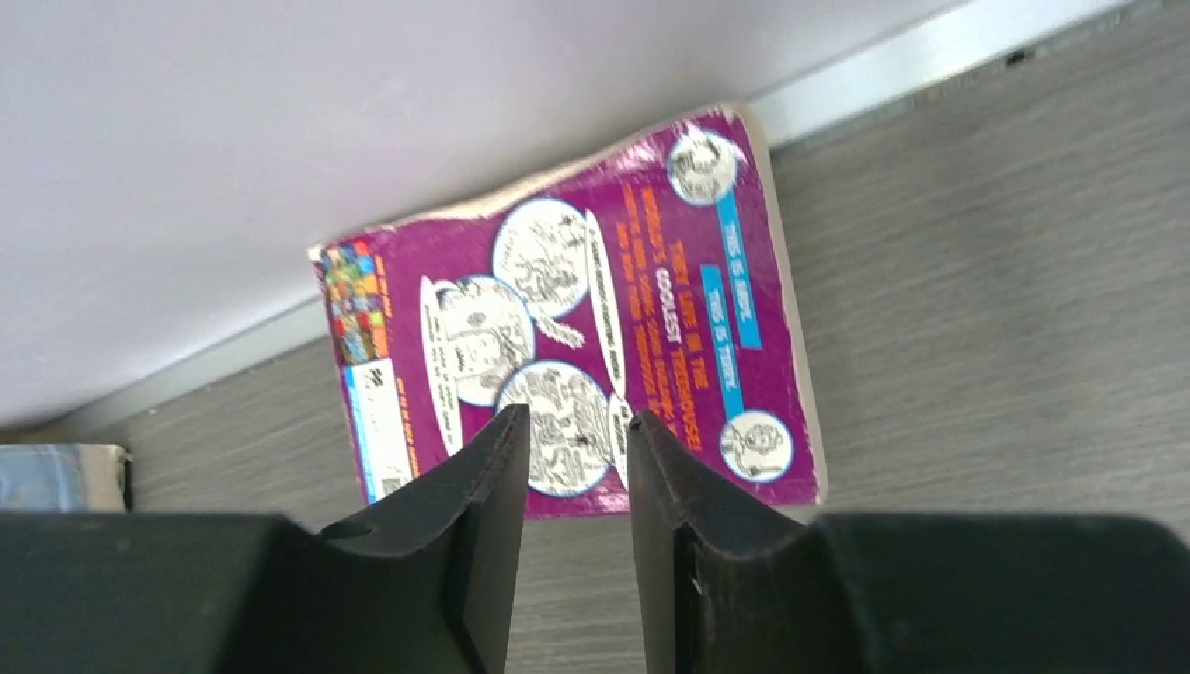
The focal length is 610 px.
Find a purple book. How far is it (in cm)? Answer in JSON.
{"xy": [580, 295], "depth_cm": 21.5}
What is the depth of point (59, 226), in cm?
19.6
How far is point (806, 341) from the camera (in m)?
0.211
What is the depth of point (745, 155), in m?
0.185
